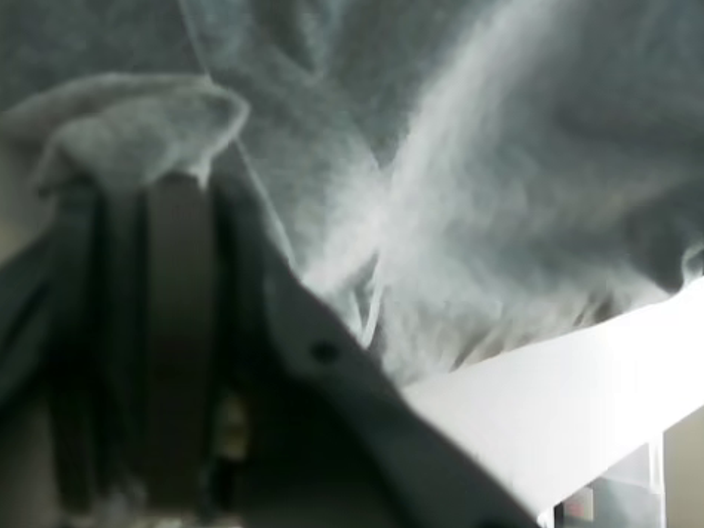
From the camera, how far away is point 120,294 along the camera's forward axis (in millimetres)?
93

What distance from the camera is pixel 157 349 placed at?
0.293 feet

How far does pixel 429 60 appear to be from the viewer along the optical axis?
22.0 centimetres

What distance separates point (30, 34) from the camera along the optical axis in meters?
0.161

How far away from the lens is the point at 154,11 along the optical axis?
0.540 ft

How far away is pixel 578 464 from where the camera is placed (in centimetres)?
38.4

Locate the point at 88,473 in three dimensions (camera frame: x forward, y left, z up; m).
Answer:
(0.094, 0.032, -0.026)

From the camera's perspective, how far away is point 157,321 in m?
0.090

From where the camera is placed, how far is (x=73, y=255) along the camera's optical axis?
93 millimetres

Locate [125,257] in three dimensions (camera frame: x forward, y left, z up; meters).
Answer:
(0.095, 0.027, 0.001)

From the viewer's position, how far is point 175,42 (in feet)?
0.544

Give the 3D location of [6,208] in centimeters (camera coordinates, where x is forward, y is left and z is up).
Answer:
(17.0, 7.7, 1.3)

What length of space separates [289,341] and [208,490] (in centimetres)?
2.3
